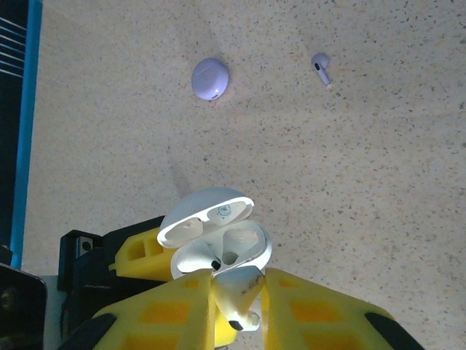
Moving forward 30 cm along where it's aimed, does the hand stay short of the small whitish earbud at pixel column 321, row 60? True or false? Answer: false
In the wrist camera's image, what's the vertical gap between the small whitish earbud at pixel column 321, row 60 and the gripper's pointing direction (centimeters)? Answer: 5.3 up
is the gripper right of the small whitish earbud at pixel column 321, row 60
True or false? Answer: false
